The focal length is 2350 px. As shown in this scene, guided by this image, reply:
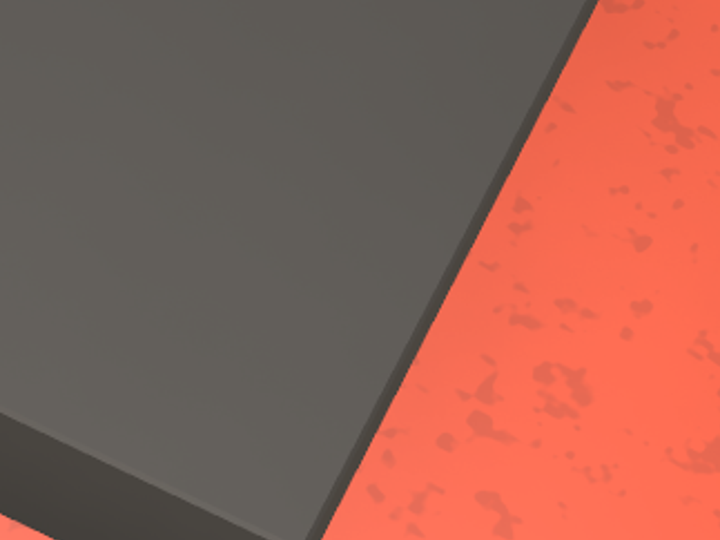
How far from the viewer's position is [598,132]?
498mm

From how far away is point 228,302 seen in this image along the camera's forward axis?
40.9 centimetres

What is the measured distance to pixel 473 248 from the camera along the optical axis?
1.541ft

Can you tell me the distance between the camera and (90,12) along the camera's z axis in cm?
44.4

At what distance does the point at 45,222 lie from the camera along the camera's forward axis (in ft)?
1.35

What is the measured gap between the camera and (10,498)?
40.2cm
